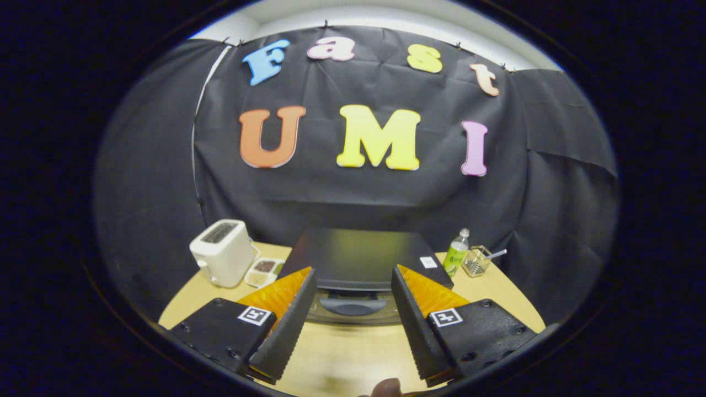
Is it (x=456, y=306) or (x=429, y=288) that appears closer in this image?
(x=456, y=306)

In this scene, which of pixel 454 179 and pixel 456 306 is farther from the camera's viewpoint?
pixel 454 179

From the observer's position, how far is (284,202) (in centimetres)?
68.9

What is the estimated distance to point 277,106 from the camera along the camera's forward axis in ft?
1.994

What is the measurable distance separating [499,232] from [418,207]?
59.6 cm

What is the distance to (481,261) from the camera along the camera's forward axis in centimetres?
49.3

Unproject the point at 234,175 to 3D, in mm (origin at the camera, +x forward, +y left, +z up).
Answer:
(642, 552, 131)

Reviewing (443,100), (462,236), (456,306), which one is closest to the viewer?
(456,306)

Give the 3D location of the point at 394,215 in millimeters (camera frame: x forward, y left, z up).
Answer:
(733, -153, -68)

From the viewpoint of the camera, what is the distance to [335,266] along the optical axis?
30.7cm

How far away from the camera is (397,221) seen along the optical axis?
0.740 metres

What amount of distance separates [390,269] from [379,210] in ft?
1.420

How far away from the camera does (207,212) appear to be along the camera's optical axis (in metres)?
0.663

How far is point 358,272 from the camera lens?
0.974 ft

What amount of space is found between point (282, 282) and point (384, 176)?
638 mm

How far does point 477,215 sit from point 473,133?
470mm

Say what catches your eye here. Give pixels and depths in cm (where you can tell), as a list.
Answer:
- green bottle [456,253]: 44.9 cm
- light wooden table [342,353]
- white toaster [222,251]: 33.6 cm
- toaster oven [358,257]: 34.2 cm
- clear glass cup [477,261]

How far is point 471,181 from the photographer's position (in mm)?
710
